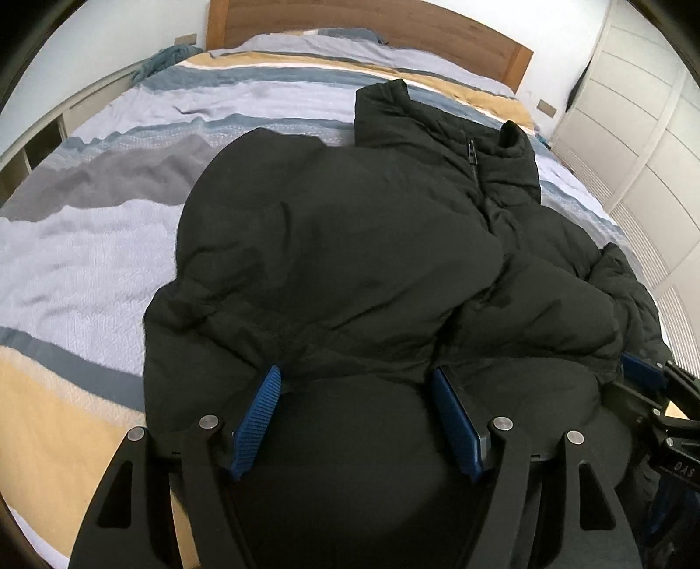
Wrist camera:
I wonder if the spot at (498, 356) is further away from the camera than the spot at (419, 187). (yes/no) No.
From where this photo was taken, how far away is the spot at (306, 330)? The depth is 11.0 cm.
Can you tell how far the spot at (211, 210) is from the camera? Roughly 11.6 cm from the viewpoint.
From this vantage point, how far off is the spot at (239, 263)? The depth is 10.7 cm.
